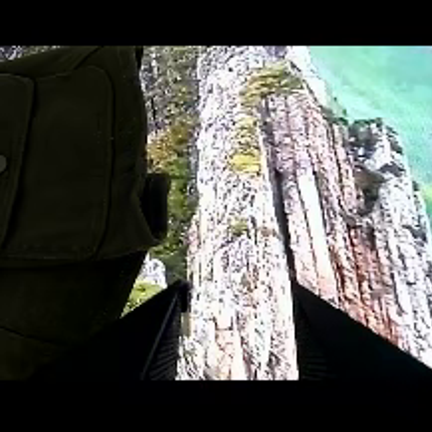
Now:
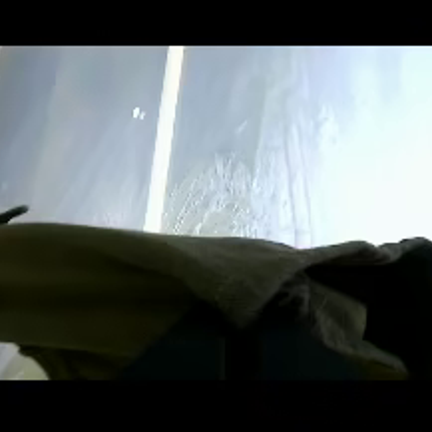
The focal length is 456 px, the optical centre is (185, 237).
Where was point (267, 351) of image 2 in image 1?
on the gripper
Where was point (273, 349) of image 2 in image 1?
on the gripper
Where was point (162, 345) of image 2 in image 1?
on the gripper
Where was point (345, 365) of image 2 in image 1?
on the gripper
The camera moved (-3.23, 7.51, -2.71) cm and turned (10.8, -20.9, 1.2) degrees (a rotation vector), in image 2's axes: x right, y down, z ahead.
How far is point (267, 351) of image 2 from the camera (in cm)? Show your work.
Match in image 1: it moves with the camera, so can't triangulate
Depth ≈ 11.4 cm
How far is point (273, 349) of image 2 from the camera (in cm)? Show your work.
Match in image 1: it moves with the camera, so can't triangulate
Depth ≈ 11.3 cm
